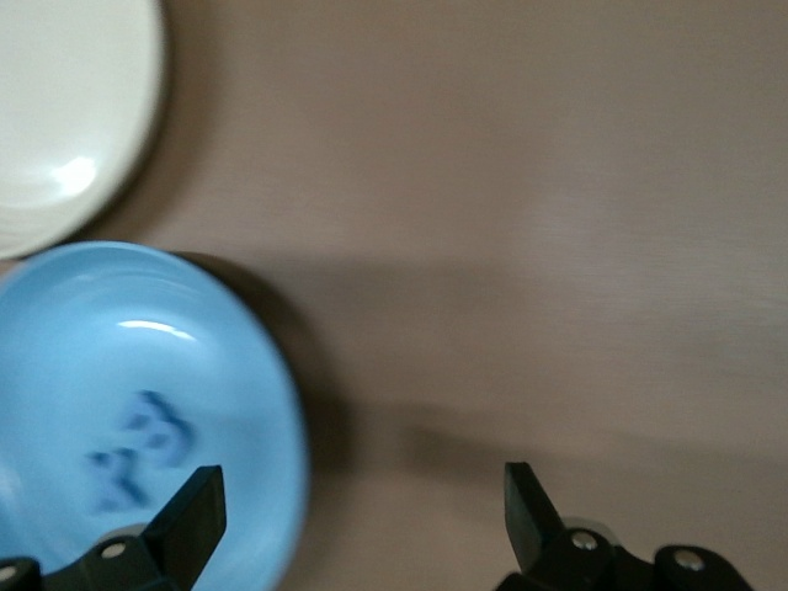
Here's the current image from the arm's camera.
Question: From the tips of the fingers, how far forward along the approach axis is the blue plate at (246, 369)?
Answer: Along the gripper's pointing direction, the blue plate at (246, 369) lies ahead of the fingertips by 2.6 inches.

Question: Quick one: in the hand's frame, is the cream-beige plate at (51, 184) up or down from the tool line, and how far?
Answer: The gripper's vertical error to the cream-beige plate at (51, 184), expressed in its own frame, is 4.3 inches up.

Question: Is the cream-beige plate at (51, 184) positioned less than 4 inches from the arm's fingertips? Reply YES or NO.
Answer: NO

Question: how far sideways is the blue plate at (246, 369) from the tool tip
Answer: I need to move sideways to line up with the blue plate at (246, 369), and the move is 2.4 inches to the left.

